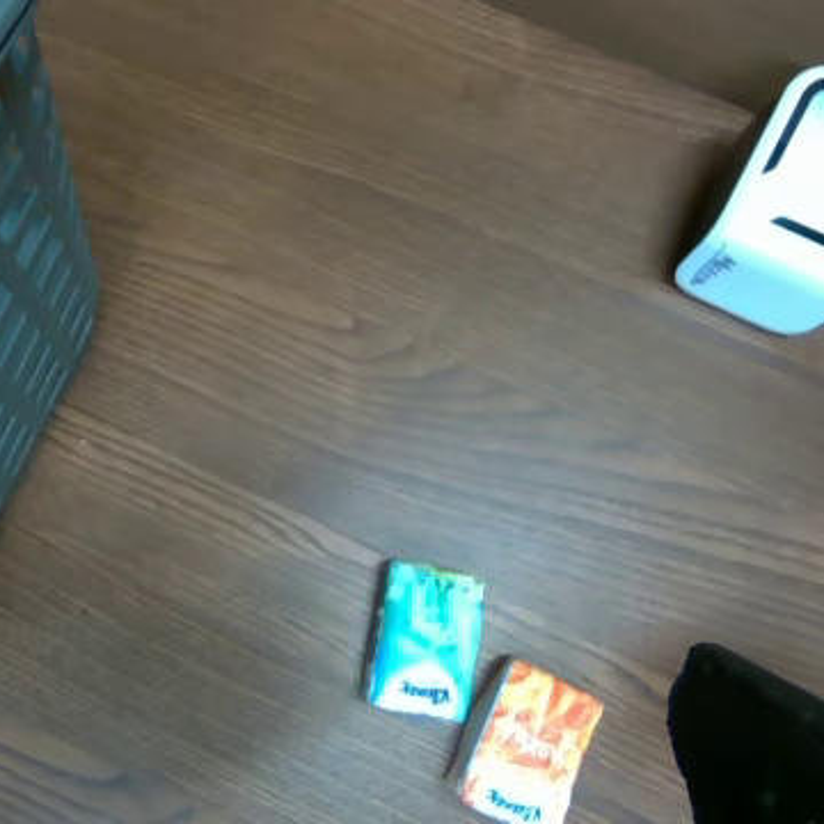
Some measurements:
Tell me which is wider in reality: the pale green printed packet or the white barcode scanner.
(A) the pale green printed packet
(B) the white barcode scanner
Answer:
B
Compared with the pale green printed packet, which side is the white barcode scanner on in the image, left or right?
(A) right
(B) left
Answer:
A
Toward the white barcode scanner, does the pale green printed packet need to move up or down in the image?
(A) down
(B) up
Answer:
B
